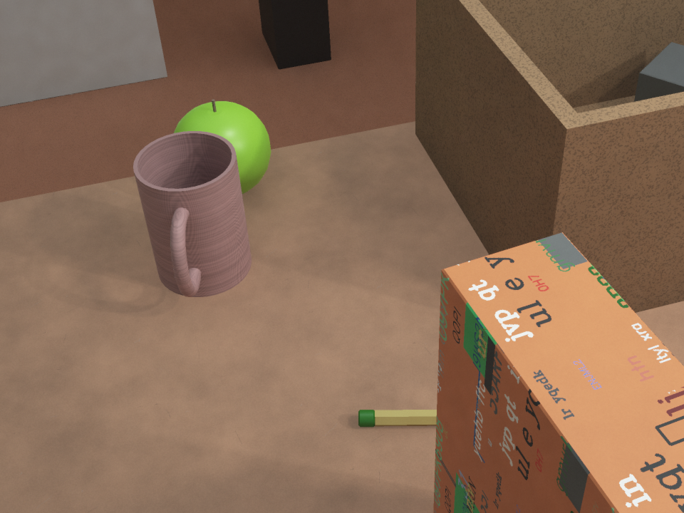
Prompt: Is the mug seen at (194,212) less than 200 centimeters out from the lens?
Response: yes

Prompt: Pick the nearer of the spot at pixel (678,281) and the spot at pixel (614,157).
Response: the spot at pixel (614,157)

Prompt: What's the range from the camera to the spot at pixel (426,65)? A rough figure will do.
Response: 76 centimeters

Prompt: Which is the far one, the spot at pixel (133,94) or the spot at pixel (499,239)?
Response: the spot at pixel (133,94)

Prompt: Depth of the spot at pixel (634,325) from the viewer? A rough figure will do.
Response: 36 centimeters

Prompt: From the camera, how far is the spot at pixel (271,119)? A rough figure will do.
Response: 246 centimeters

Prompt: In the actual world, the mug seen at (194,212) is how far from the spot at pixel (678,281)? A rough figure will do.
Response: 34 centimeters

